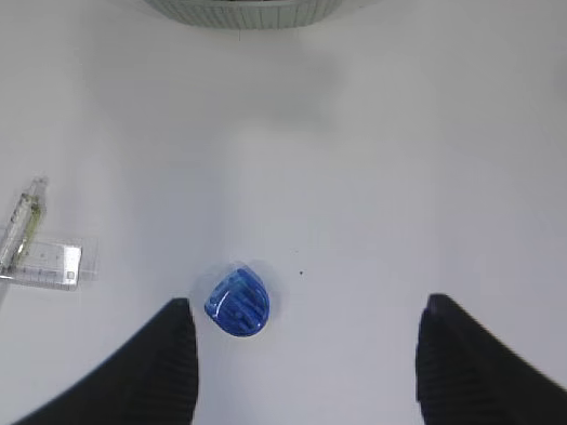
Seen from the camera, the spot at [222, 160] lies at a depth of 0.371 m.
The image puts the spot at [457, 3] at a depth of 0.370 m.
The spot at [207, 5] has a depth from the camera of 0.294 m.
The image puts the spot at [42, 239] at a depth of 0.372 m.
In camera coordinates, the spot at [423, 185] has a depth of 0.368 m.
